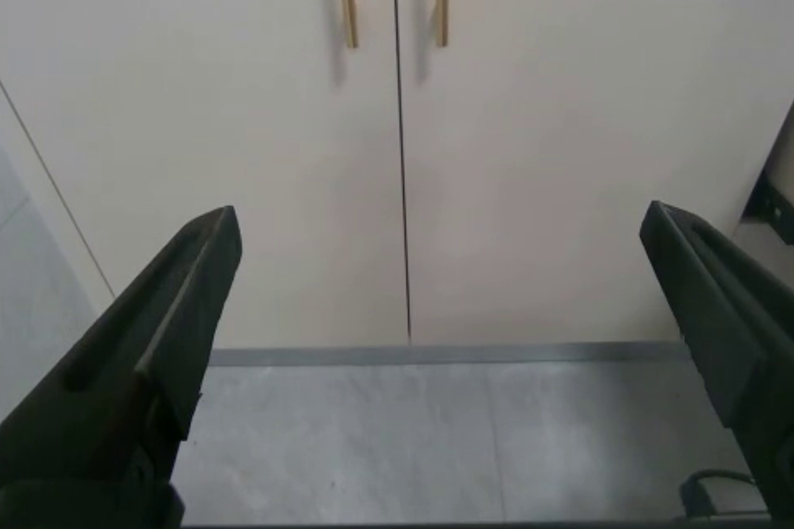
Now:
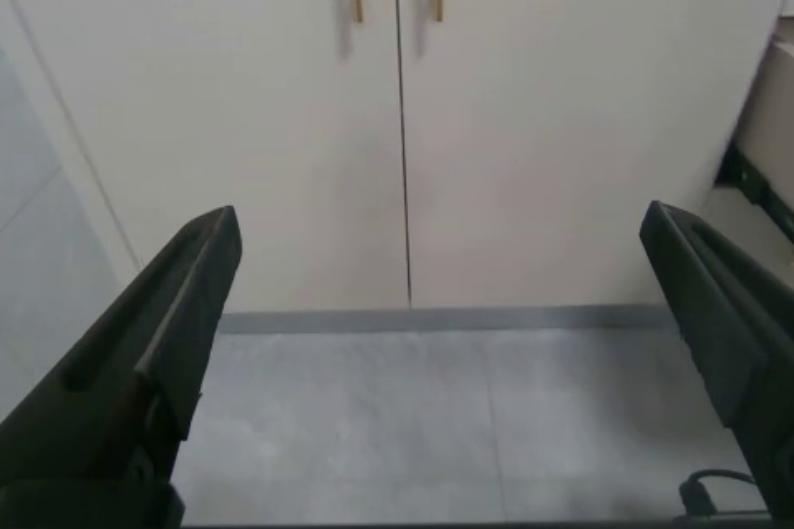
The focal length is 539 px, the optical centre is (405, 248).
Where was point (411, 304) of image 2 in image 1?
[411, 339]
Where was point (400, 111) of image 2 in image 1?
[399, 141]
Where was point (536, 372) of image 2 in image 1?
[544, 409]
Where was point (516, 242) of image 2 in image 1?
[524, 277]
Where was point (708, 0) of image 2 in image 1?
[744, 22]
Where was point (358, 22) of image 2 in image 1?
[353, 47]
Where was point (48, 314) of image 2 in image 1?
[13, 362]
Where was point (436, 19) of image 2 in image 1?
[440, 43]
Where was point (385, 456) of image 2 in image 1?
[383, 505]
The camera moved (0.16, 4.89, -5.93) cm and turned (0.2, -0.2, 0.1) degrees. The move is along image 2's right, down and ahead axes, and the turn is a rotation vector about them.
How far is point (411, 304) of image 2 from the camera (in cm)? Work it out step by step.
Same point in image 1: (411, 339)
Lens distortion: small
With the camera's turn undone = (411, 339) rotated by (-0.2, 0.2, -0.1) degrees = (413, 341)
Shift in y = 341 - 304 = 37 px
Pixels from centre = 341 - 248 = 93 px
Depth = (focal length × move down - pixels from centre × move ahead) / shift = (539 × 4.89 - 93 × (-5.93)) / 37 = (2635.71 - (-551.49)) / 37 = 3187.2 / 37 = 86.1 cm
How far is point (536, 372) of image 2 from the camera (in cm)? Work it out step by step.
Same point in image 1: (544, 409)
Lens distortion: small
With the camera's turn undone = (544, 409) rotated by (-0.2, 0.2, -0.1) degrees = (546, 411)
Shift in y = 411 - 372 = 39 px
Pixels from centre = 411 - 248 = 163 px
Depth = (focal length × move down - pixels from centre × move ahead) / shift = (539 × 4.89 - 163 × (-5.93)) / 39 = (2635.71 - (-966.59)) / 39 = 3602.3 / 39 = 92.4 cm
